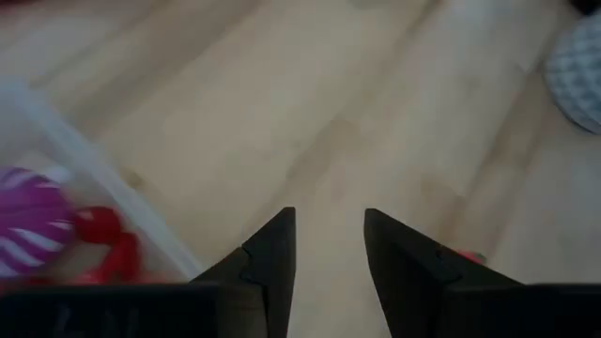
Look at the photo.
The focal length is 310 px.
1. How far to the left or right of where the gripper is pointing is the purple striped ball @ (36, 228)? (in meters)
Around 0.137 meters left.
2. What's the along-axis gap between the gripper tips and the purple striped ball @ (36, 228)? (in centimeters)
Around 2.9 centimeters to go.
